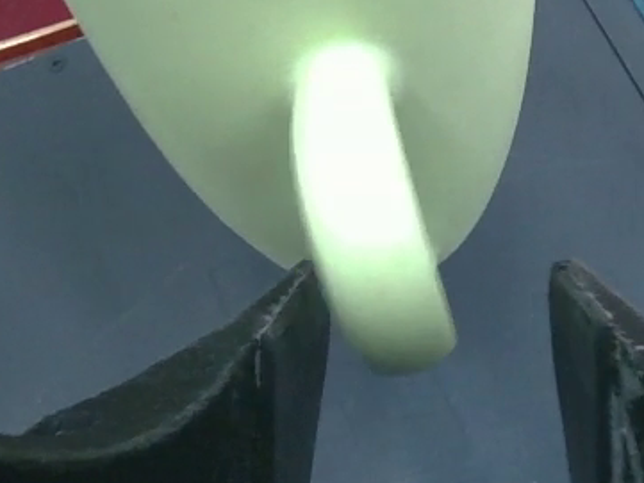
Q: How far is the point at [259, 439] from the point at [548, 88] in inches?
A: 7.4
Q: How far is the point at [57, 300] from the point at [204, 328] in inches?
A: 1.8
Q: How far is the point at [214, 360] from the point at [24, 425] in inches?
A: 6.4
